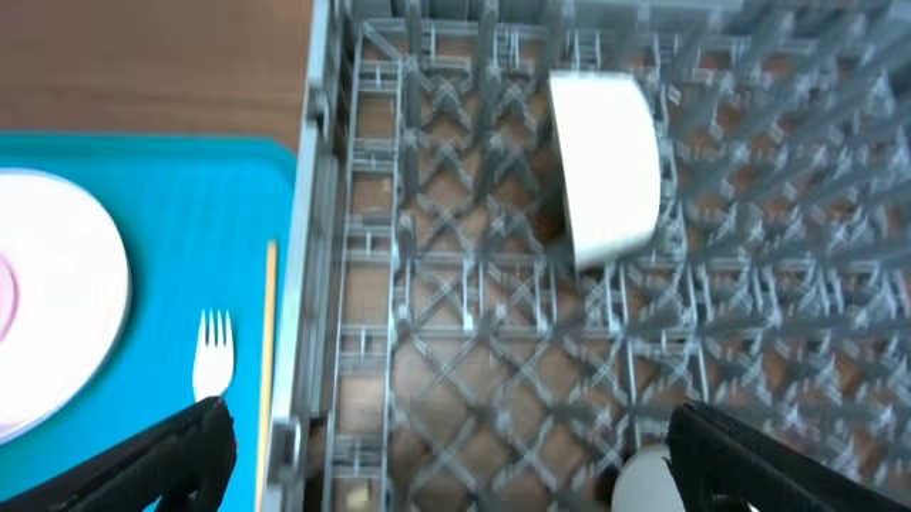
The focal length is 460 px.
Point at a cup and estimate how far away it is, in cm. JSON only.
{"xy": [605, 162], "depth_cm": 23.0}
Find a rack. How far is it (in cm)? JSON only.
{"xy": [426, 285], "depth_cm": 33.2}
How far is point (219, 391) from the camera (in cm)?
30.4
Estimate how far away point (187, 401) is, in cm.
30.6
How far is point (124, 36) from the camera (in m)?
0.388
